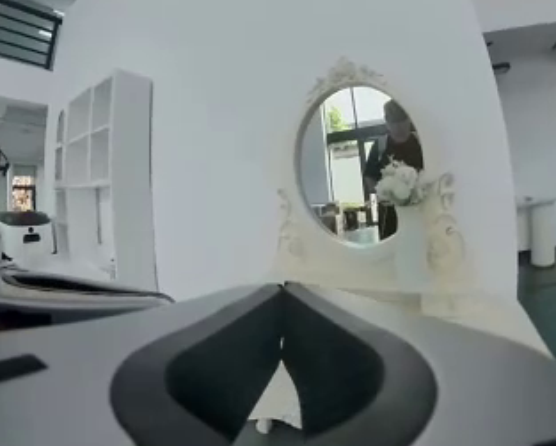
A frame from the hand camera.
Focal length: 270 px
Input: How far back from the lens is the point at (x=455, y=249)?
Output: 75.5 cm
Input: How far back from the lens is the point at (x=87, y=237)?
Output: 173.3 cm
Input: How far back from the lens is the point at (x=98, y=244)?
Output: 180.3 cm
Input: How far back from the lens is the point at (x=398, y=13)?
Output: 69.8 cm
Input: How far back from the lens is the point at (x=228, y=199)?
Output: 116.4 cm
